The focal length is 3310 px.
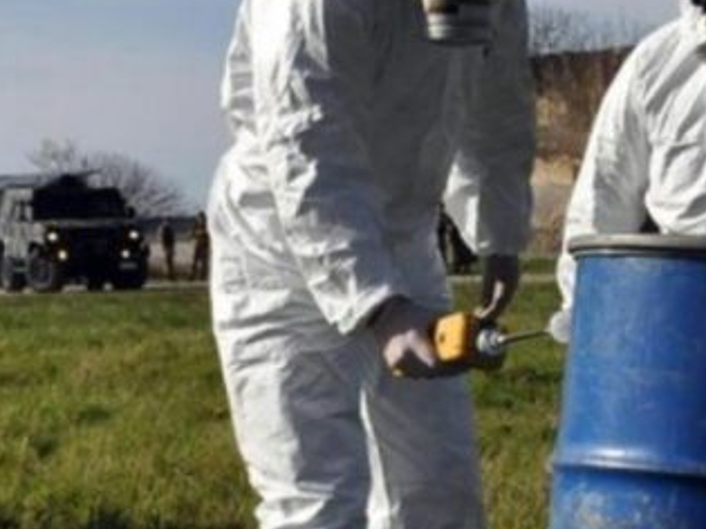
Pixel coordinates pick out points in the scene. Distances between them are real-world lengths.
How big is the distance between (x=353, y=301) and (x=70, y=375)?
10267mm

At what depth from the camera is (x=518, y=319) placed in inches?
953

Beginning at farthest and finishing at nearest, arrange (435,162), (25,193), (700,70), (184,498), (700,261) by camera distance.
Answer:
(25,193) → (184,498) → (700,70) → (435,162) → (700,261)

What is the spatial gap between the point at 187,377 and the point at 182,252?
5105 centimetres

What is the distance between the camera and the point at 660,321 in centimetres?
492

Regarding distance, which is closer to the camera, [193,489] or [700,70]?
[700,70]

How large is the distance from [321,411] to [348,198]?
432mm

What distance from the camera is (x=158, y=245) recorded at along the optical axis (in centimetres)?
7204

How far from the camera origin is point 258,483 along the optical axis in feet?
19.0

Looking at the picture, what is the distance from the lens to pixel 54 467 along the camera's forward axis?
11.1 meters

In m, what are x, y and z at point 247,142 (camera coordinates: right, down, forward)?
(-0.19, -0.22, 5.89)

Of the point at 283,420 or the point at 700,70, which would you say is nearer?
the point at 283,420

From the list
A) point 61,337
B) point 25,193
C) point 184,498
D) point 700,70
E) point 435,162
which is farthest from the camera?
point 25,193

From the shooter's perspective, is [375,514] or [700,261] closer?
[700,261]

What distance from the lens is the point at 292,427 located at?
224 inches

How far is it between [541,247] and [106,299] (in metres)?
24.5

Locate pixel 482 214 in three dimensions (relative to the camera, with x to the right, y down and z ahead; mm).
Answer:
(244, -95, 6233)

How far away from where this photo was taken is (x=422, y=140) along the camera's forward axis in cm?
591

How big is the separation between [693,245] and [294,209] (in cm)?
83

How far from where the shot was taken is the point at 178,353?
56.4ft

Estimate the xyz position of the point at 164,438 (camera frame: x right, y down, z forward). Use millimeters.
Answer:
(-695, 641, 12207)

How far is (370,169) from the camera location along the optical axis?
224 inches

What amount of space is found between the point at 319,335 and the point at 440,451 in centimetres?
38
